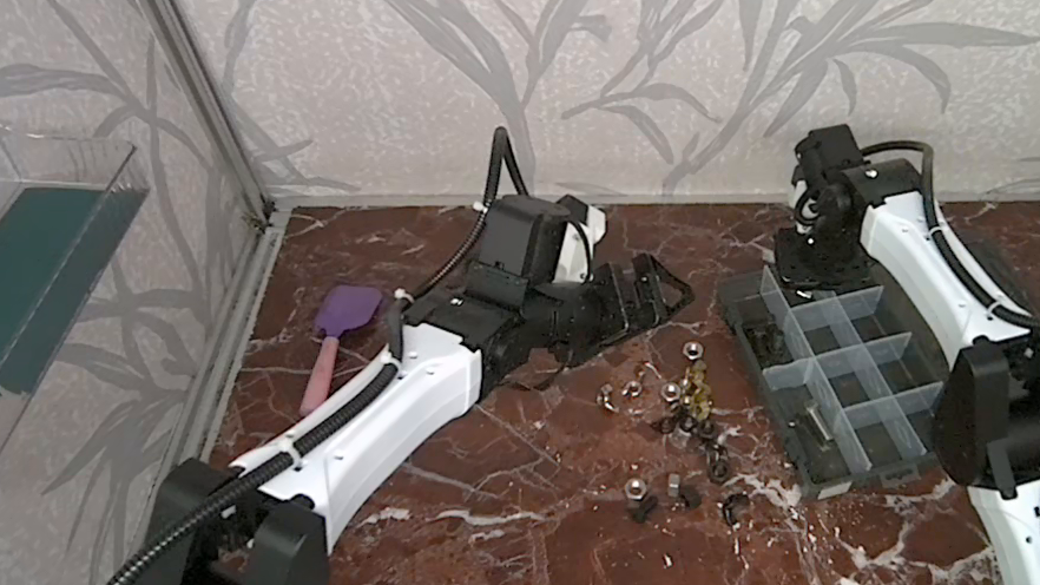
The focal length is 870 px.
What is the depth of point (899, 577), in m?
0.897
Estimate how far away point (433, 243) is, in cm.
119.8
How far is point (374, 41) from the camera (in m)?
1.083
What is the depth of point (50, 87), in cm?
85.5
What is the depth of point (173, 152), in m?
1.078
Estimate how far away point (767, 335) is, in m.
1.068
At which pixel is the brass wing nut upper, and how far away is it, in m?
(700, 399), 1.024 m
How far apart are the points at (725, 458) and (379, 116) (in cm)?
64.3
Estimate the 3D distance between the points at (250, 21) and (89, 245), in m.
0.451
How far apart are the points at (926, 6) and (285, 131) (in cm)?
85.0
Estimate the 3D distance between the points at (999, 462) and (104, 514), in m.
0.901
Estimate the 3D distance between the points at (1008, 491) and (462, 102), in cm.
81.0
